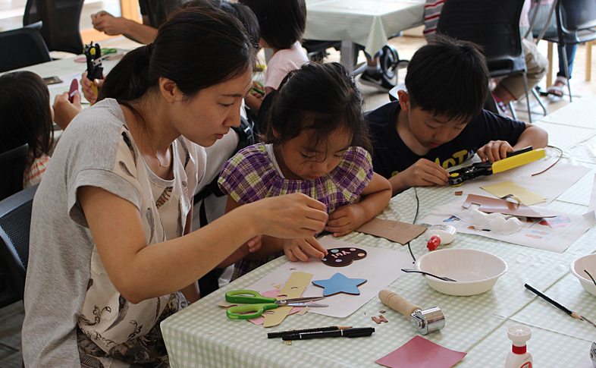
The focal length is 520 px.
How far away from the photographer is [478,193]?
4.81 feet

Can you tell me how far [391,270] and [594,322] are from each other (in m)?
0.36

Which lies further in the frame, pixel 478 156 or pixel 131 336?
pixel 478 156

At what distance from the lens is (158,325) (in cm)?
117

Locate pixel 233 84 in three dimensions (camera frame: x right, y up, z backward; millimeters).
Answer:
(-126, 193, -1015)

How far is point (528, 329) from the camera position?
0.72 meters

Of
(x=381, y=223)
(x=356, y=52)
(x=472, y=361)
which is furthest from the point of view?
(x=356, y=52)

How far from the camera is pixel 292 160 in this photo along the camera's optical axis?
52.2 inches

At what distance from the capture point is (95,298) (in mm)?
1021

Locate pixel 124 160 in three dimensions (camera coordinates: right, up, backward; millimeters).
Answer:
(-306, 42, -924)

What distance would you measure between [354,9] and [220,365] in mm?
3505

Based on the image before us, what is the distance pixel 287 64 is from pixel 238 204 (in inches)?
47.7

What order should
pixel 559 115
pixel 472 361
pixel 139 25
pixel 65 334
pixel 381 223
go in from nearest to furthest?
pixel 472 361, pixel 65 334, pixel 381 223, pixel 559 115, pixel 139 25

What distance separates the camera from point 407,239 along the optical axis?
1.19m

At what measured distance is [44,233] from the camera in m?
1.00

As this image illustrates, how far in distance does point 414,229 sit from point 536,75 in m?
3.05

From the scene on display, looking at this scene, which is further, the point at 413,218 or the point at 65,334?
the point at 413,218

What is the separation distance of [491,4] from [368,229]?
2404mm

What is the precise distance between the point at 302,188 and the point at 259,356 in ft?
1.99

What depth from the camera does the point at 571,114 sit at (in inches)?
82.4

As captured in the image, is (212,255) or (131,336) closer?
(212,255)

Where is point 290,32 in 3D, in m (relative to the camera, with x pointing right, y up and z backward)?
(-0.03, 0.69, -2.39)

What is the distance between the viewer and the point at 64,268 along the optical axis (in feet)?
3.31
